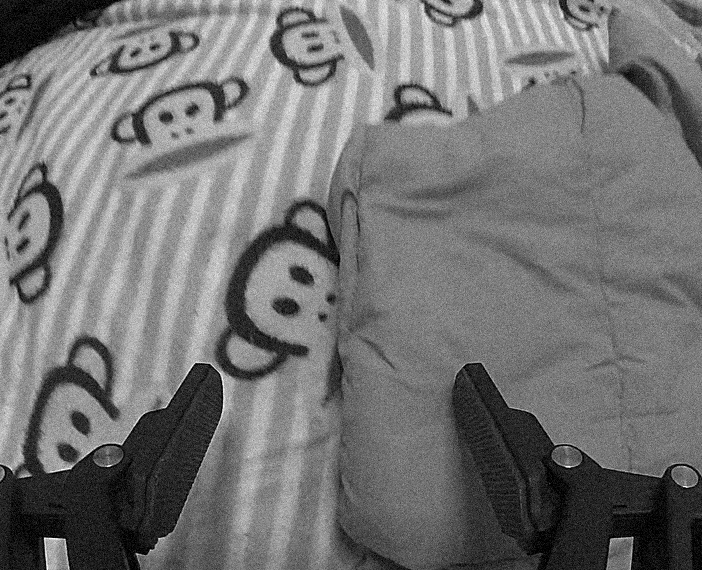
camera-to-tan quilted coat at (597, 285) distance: 14.0 cm.
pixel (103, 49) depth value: 23.9 cm.
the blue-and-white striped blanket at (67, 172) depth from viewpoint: 18.5 cm.
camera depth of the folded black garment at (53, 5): 23.2 cm.
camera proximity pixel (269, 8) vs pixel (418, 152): Pixel (418, 152).
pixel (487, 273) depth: 14.7 cm.
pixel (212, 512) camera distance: 13.6 cm.
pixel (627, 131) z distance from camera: 17.8 cm.
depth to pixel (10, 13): 21.3 cm.
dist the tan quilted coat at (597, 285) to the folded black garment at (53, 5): 41.4 cm.
